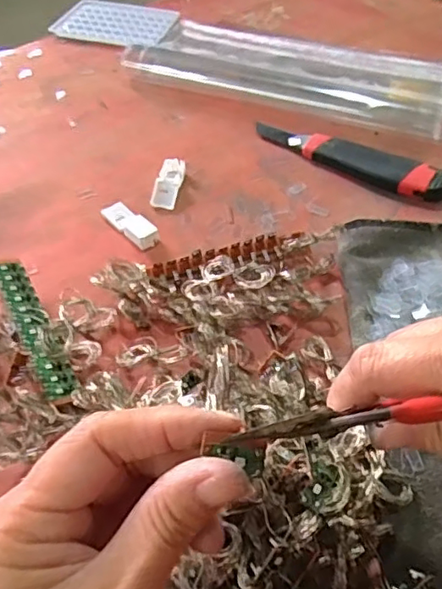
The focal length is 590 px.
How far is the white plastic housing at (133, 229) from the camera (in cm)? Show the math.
Edge pixels: (109, 206), (156, 245)
Actual size ≈ 4.9 cm
Apparent size = √((156 - 109)² + (245 - 206)²) = 61 px
Depth = focal length × actual size / apparent size = 590 × 4.9 / 61 = 47.4 cm
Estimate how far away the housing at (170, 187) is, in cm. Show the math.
Edge pixels: (177, 158), (160, 209)
Actual size ≈ 4.6 cm
Apparent size = √((177 - 160)² + (209 - 158)²) = 54 px
Depth = focal length × actual size / apparent size = 590 × 4.6 / 54 = 50.3 cm
